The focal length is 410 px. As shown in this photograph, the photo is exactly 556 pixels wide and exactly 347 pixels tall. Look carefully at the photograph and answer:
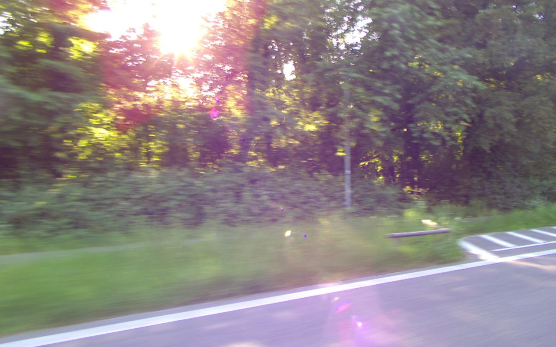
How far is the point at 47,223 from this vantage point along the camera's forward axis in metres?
10.2

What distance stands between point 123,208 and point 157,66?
22.6ft

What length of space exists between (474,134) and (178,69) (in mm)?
13538

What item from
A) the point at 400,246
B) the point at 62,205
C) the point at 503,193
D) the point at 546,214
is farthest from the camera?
the point at 503,193

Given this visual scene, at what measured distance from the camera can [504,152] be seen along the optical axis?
70.6ft

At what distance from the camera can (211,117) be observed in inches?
574

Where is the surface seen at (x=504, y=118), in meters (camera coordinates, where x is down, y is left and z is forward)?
(-2.18, -9.31, 17.36)

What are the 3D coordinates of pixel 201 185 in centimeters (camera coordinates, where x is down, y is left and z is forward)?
(36, 239, 1268)

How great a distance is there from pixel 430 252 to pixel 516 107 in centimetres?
1323

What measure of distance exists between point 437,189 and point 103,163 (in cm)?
1647

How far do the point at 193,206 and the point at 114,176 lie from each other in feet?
8.27

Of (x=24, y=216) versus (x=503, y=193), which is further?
(x=503, y=193)

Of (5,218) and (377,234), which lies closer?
(377,234)

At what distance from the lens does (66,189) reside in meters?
11.1

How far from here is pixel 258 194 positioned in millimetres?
13996

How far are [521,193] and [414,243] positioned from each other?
18.2m

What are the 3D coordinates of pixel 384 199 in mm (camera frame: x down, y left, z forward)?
(999, -4270, 16866)

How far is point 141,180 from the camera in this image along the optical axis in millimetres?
12976

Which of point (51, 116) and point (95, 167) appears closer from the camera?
point (51, 116)

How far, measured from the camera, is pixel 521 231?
39.3 ft

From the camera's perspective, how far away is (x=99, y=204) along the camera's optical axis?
428 inches

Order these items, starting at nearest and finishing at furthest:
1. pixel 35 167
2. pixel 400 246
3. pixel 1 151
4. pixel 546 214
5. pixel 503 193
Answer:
1. pixel 400 246
2. pixel 35 167
3. pixel 1 151
4. pixel 546 214
5. pixel 503 193

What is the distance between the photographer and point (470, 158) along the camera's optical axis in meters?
21.4
